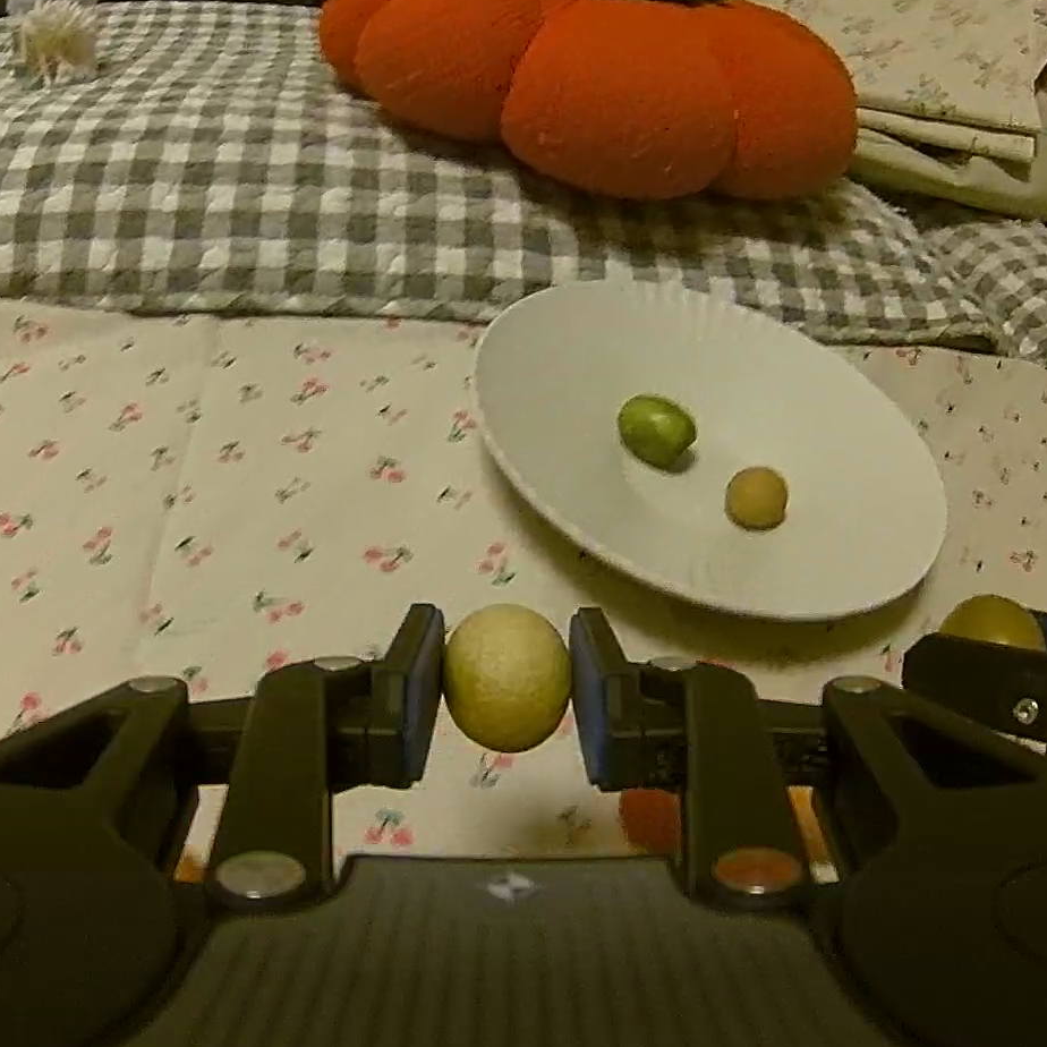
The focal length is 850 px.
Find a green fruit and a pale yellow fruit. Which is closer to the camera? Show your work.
Green fruit: pixel (654, 430), depth ~ 35.8 cm
Pale yellow fruit: pixel (503, 655), depth ~ 13.5 cm
Compare the depths: 13.5 < 35.8
Closer to the camera: pale yellow fruit
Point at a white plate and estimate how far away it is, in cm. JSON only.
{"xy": [560, 358], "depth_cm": 37.7}
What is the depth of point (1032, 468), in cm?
42.3
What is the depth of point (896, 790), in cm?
6.9
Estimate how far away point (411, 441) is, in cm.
36.3
